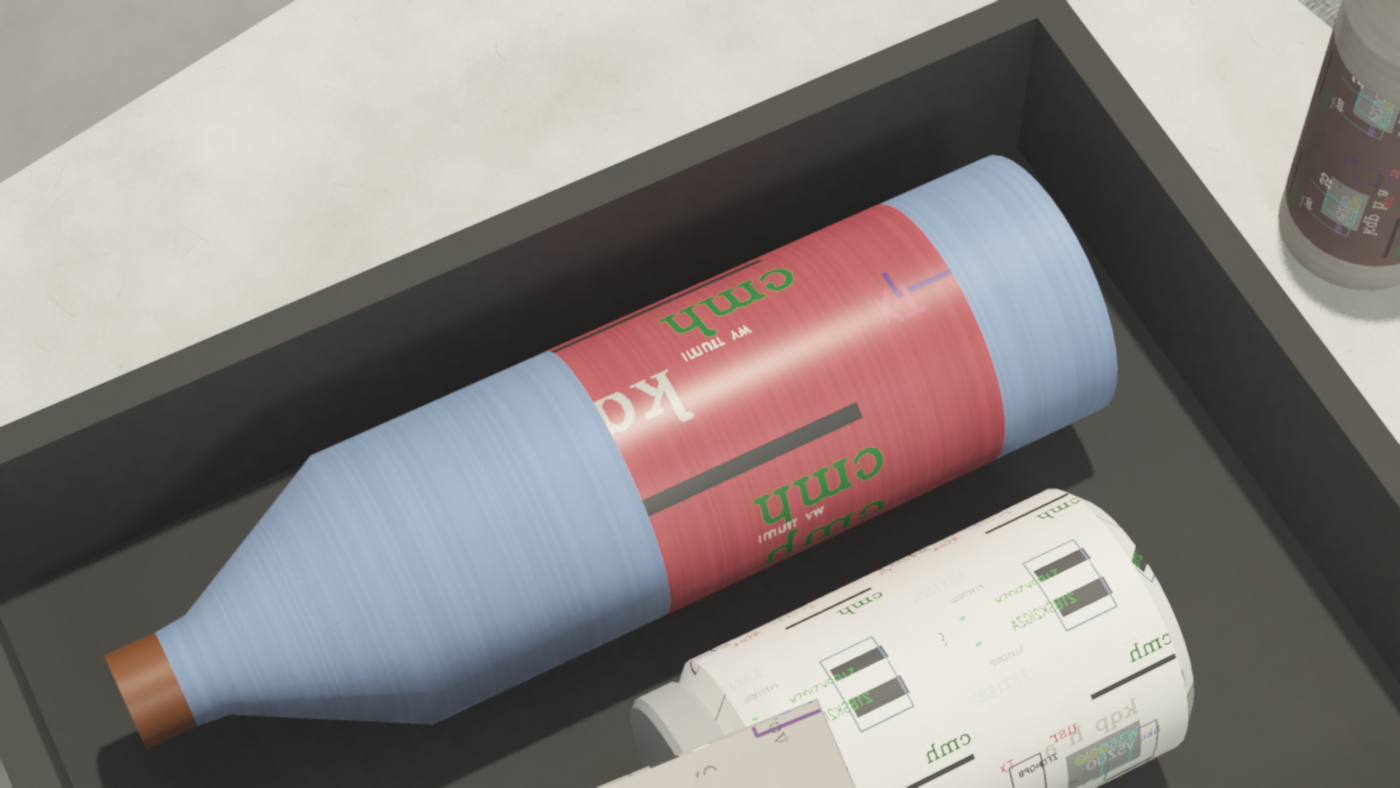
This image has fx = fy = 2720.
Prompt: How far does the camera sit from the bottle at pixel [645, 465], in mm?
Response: approximately 787 mm

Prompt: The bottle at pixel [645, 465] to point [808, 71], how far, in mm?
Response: approximately 231 mm

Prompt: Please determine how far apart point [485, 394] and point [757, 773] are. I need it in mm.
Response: approximately 165 mm

